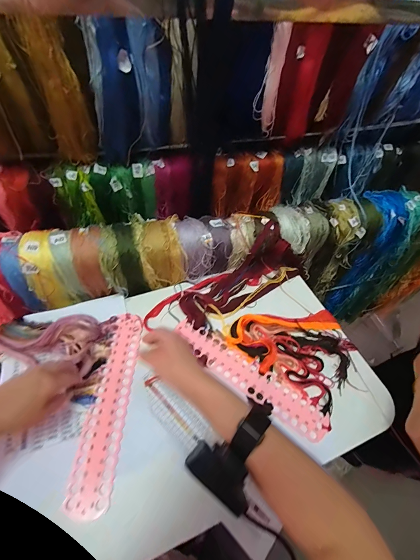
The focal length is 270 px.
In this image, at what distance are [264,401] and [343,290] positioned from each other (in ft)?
1.65

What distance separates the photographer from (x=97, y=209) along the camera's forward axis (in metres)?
0.62

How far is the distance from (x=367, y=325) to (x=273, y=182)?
1210mm

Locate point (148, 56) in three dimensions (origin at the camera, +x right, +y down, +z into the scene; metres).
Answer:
(-0.100, -0.361, 0.444)

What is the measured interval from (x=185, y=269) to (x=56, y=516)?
0.41 meters

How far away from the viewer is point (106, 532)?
338 mm

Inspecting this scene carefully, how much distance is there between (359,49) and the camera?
19.92 inches

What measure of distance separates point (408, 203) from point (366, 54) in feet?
1.04

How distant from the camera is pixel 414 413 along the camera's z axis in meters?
0.37

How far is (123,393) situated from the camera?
1.451 feet

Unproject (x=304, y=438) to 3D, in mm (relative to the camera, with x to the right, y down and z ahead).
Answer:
(144, 243, 419)

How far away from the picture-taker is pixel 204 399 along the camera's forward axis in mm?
328

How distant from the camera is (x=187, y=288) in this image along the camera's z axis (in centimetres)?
57.7

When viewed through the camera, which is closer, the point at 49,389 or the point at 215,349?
the point at 49,389

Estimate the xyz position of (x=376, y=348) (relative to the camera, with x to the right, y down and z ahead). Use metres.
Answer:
(0.898, 0.369, 1.480)

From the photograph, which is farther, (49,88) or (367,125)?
(367,125)

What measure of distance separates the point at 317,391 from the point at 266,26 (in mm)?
600

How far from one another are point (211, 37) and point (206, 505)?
65.0 cm

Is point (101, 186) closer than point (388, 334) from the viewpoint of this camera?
Yes

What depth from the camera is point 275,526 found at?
1.140 ft

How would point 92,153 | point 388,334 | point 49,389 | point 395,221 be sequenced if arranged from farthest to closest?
point 388,334 > point 395,221 > point 92,153 > point 49,389

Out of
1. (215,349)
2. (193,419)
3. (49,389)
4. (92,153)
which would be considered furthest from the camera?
(92,153)

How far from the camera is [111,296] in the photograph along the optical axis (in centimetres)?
55.7
